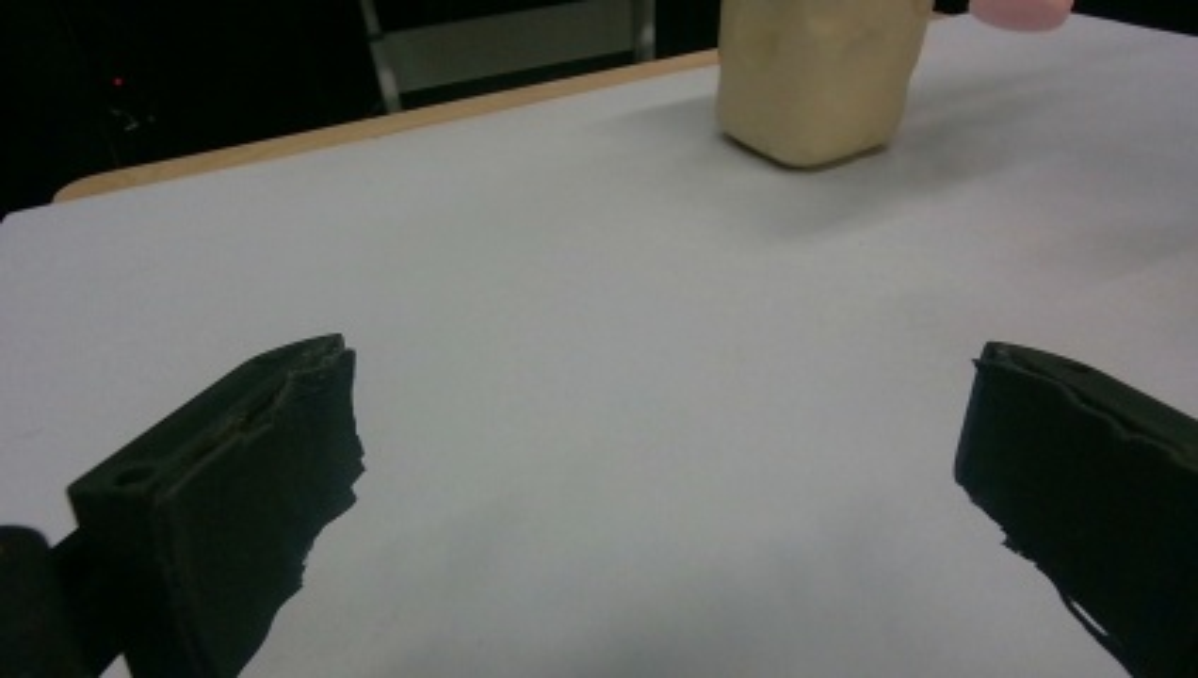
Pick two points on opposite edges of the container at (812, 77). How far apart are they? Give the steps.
Physical size ≈ 9.7 cm
Opposite edges: (719, 84), (908, 84)
Size in the image = 908 - 719 = 189 px
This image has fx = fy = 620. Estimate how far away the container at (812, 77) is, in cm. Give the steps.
Depth = focal length · physical size / size in the image = 620 · 9.7 / 189 = 31.8 cm
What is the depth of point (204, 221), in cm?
31.9
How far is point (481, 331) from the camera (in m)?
0.238
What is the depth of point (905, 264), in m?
0.259
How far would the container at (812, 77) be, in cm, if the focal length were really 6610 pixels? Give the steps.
Depth = focal length · physical size / size in the image = 6610 · 9.7 / 189 = 339.2 cm
